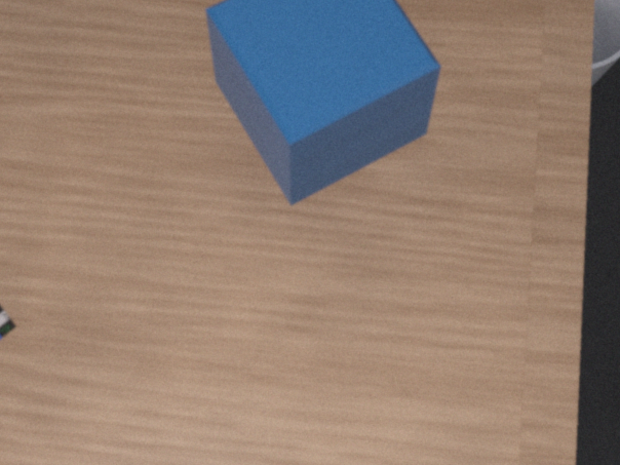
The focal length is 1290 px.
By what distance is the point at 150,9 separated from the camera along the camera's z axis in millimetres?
357

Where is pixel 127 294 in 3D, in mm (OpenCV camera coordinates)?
(-47, 16, 329)

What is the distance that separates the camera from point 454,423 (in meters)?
0.318

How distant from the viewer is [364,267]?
0.332 metres

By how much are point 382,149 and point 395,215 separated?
1.7 centimetres

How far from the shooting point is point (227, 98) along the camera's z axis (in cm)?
34.4

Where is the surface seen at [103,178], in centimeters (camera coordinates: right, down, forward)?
(-5.5, -1.4, 34.0)

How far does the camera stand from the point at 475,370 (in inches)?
12.69

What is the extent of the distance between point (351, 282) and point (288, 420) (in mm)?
39

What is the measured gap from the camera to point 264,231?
1.098 ft

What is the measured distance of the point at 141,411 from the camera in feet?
1.044

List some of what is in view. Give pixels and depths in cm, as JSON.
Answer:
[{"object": "block", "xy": [322, 69], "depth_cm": 30.5}]

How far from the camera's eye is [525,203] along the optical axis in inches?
13.30
